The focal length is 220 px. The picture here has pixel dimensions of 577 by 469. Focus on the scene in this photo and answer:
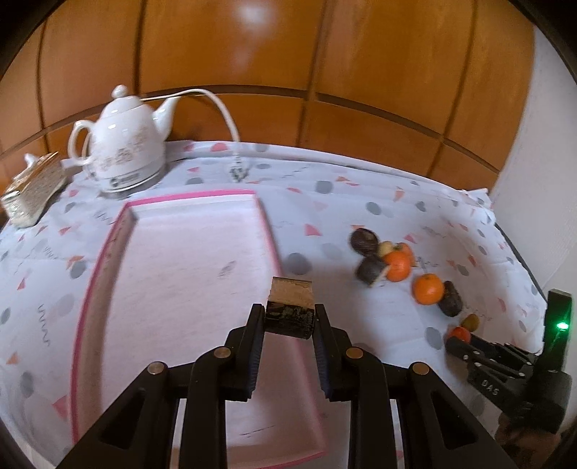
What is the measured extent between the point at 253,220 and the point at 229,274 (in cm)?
8.9

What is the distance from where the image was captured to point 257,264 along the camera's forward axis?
238 mm

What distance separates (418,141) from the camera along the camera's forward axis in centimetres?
45.2

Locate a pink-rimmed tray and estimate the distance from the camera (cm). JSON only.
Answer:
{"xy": [264, 231], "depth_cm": 23.7}

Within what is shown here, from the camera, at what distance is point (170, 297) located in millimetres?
192

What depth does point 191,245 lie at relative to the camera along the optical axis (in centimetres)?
24.5

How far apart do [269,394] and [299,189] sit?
0.31 m

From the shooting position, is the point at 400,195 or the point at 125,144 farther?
the point at 400,195

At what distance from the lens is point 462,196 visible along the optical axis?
1.657ft

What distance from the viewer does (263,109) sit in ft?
1.29

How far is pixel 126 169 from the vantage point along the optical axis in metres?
0.28

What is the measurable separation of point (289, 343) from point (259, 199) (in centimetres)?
21.6

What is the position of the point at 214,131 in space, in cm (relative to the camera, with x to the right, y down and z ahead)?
(-15.7, -26.0, 41.2)

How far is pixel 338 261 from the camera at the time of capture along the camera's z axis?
266 millimetres

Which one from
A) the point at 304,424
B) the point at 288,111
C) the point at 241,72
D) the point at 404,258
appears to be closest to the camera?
the point at 304,424

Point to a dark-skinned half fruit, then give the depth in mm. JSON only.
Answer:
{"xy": [288, 312], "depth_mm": 109}

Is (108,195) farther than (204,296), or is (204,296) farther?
(108,195)

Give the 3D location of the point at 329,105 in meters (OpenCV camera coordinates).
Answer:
(0.092, -0.315, 0.399)

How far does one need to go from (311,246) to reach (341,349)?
19.9 cm
